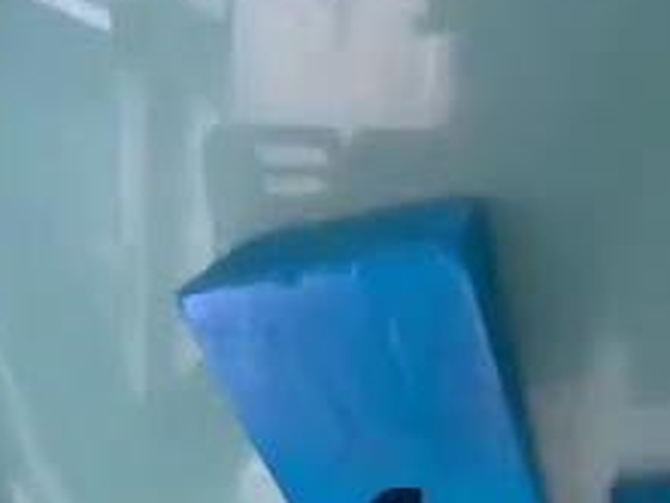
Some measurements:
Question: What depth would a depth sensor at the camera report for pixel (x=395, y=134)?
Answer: ~133mm.

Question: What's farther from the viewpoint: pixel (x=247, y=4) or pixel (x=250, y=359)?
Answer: Pixel (x=247, y=4).

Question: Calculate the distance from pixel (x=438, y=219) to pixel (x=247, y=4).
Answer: ~39mm.

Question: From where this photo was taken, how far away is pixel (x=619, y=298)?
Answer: ~134mm.

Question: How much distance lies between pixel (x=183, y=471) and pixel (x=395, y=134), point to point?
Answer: ~61mm.

